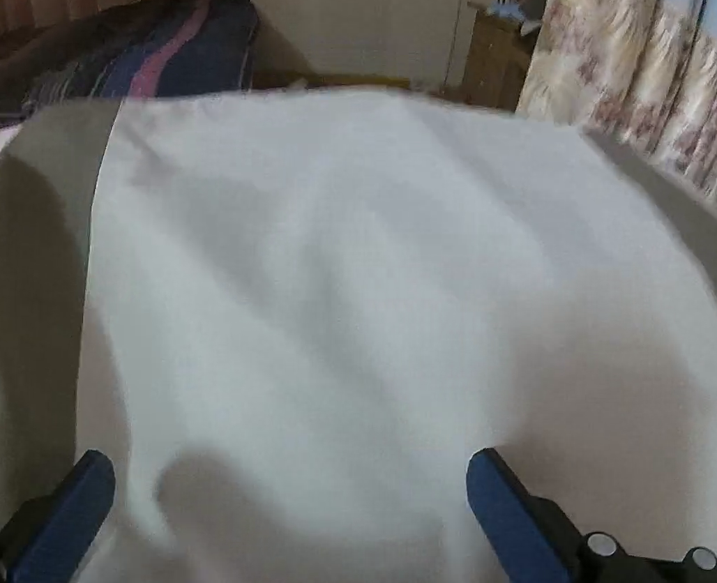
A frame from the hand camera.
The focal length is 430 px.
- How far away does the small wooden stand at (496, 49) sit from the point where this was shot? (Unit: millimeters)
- Approx. 1598 mm.
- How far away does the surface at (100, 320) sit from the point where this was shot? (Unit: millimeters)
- Approx. 128 mm.
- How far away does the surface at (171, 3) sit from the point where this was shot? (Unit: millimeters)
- Approx. 2101 mm.
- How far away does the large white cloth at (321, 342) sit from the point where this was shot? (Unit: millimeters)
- Approx. 135 mm.
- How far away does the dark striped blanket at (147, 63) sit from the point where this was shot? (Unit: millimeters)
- Approx. 1077 mm.
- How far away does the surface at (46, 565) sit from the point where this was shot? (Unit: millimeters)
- Approx. 53 mm.
